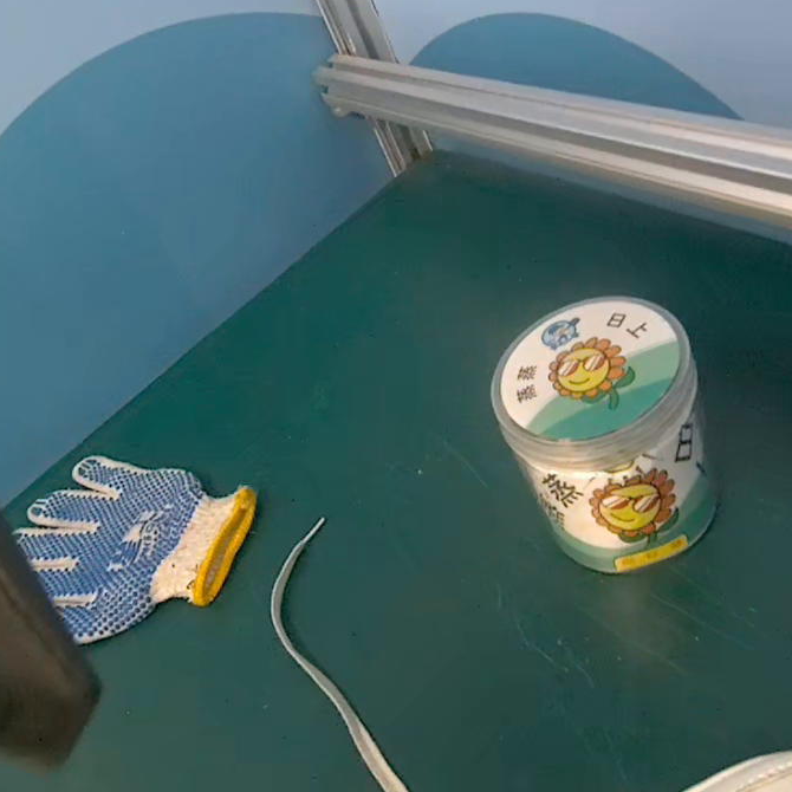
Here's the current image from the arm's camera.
If I tell someone to run a cable straight from the camera to one object, which needs more cable, the glove or the jar?
Answer: The glove
After exchanging the positions of the jar and the glove, would the camera see the glove as the more distant of the two?
Answer: No
If this photo were printed as a transparency, would the jar appear on the right or left when viewed face-down?
Answer: Left
From the camera's angle, does the jar head right if it's pushed away from the glove?
Answer: Yes
If the glove swapped spots with whatever lies at the centre of the frame, would the centre item head left or right?
Answer: Left
